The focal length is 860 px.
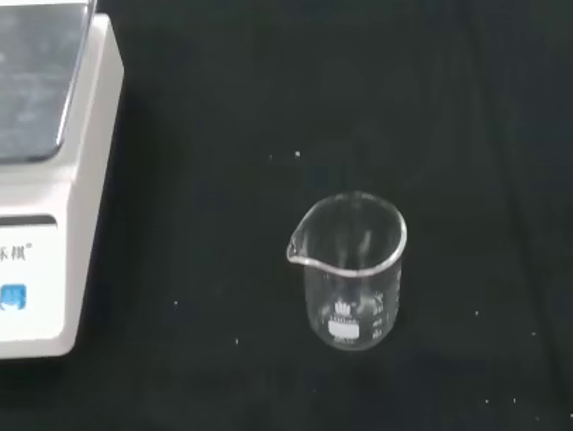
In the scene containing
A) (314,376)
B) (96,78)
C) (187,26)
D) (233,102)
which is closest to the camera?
(314,376)

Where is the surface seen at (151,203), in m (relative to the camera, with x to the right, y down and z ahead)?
(-0.084, -0.008, 0.538)

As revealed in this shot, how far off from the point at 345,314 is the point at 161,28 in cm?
29.9

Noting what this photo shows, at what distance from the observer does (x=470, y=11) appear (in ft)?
2.098

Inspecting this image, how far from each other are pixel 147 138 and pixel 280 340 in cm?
17.9

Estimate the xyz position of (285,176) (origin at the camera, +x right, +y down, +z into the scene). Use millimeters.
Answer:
(-1, -25, 548)

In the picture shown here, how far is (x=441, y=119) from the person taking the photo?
1.881 feet

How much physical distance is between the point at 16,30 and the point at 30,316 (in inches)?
7.58

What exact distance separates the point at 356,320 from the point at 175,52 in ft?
0.895

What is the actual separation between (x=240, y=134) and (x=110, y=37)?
10.6 centimetres

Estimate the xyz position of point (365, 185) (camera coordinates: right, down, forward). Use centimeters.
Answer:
(5.0, -1.9, 54.1)

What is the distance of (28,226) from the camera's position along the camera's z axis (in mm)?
464

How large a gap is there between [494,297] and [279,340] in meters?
0.124

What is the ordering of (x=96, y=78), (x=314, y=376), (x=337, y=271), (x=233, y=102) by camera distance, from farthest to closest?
(x=233, y=102) → (x=96, y=78) → (x=314, y=376) → (x=337, y=271)

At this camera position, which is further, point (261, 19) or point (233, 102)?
point (261, 19)

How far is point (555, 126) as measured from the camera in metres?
0.564

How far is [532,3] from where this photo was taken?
2.108 ft

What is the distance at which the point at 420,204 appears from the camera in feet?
1.734

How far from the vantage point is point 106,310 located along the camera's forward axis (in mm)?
491

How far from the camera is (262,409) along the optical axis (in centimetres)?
45.0

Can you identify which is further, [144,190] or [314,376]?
[144,190]

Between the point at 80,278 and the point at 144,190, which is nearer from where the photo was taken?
the point at 80,278

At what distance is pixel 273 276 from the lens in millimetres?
500
